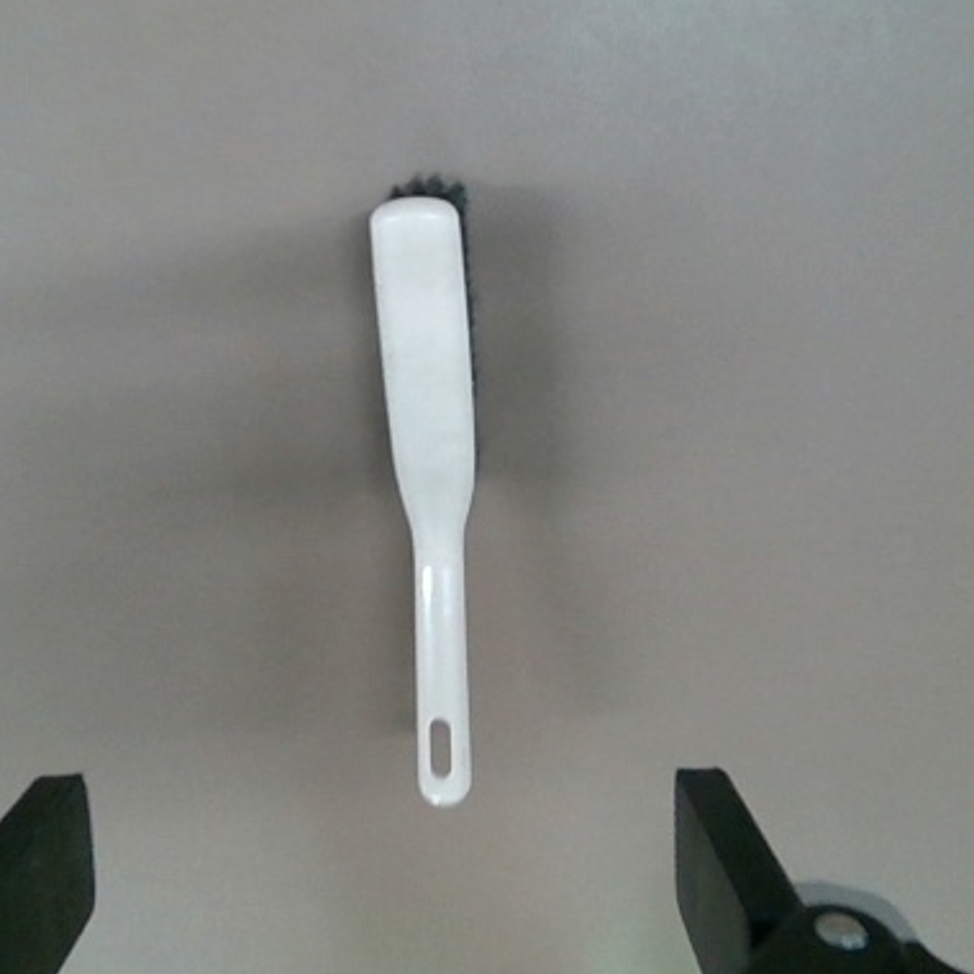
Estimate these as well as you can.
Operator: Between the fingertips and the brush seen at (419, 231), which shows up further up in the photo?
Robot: The brush seen at (419, 231)
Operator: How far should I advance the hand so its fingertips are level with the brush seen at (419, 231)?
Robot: 0.285 m
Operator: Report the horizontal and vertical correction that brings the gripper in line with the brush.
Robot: Right by 0.000 m, up by 0.113 m
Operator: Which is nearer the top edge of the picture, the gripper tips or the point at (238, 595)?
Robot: The point at (238, 595)
